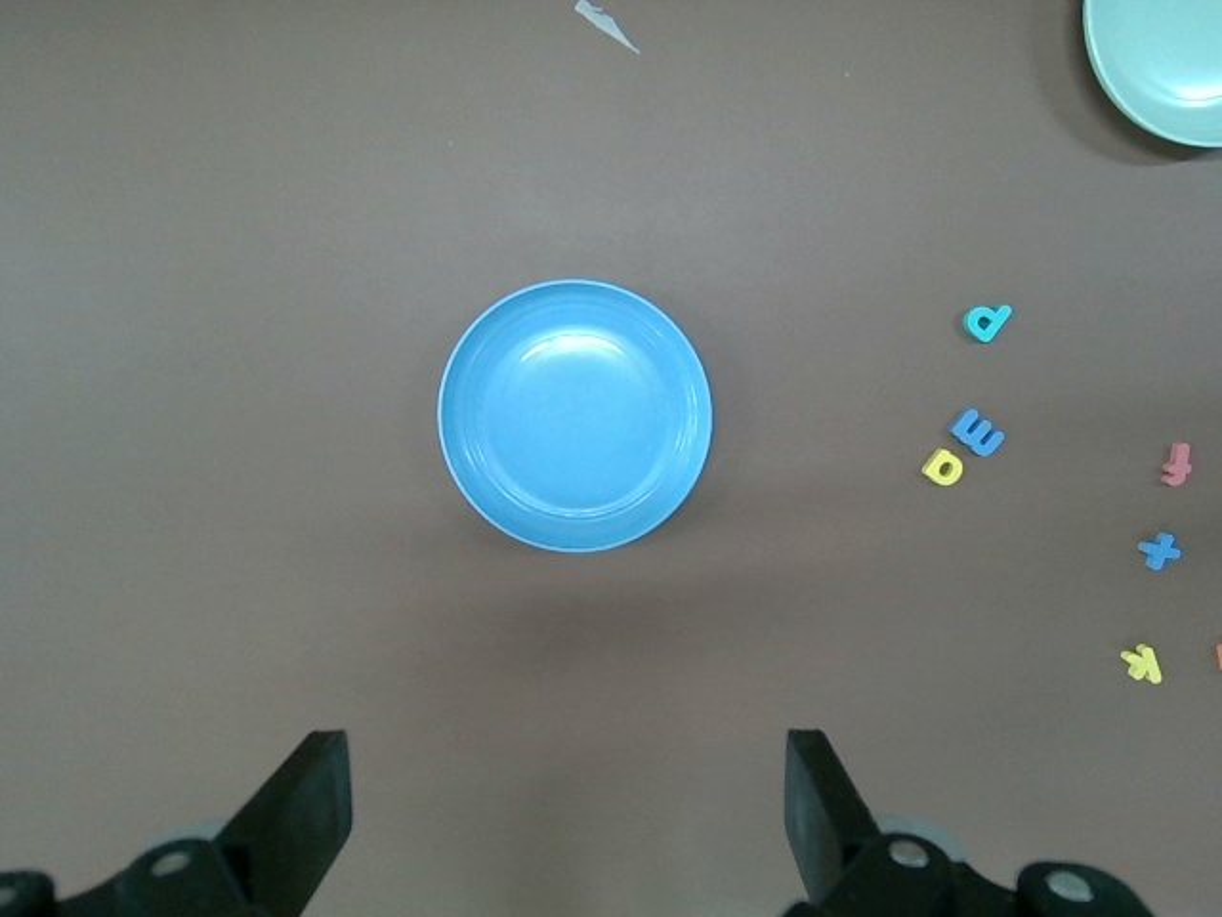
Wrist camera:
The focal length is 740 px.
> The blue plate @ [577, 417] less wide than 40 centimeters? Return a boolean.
True
